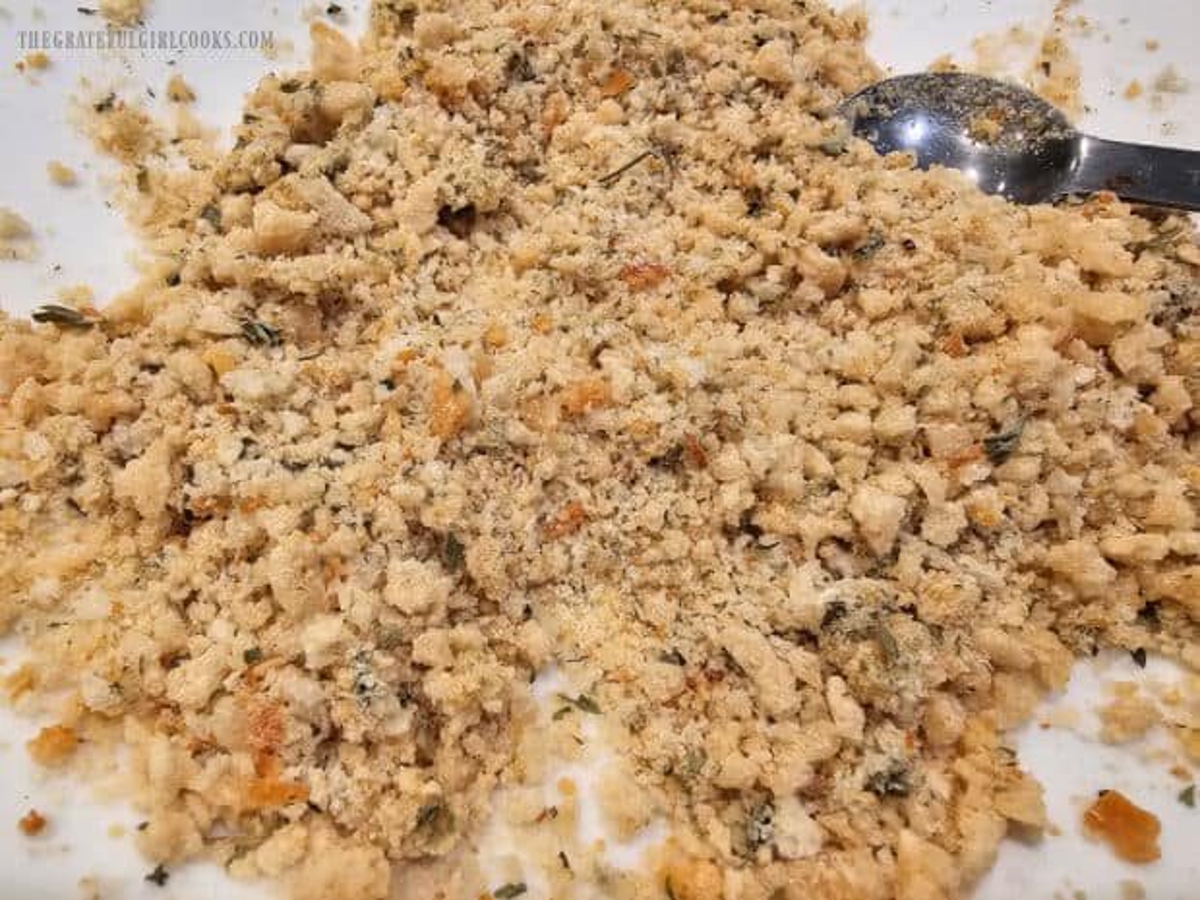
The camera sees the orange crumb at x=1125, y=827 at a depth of 0.17 metres.
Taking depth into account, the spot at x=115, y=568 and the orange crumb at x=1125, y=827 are 0.14 metres apart.
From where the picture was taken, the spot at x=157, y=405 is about 0.18 metres away.
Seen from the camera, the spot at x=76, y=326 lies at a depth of 0.19 metres.
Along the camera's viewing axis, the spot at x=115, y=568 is 0.18 metres out.
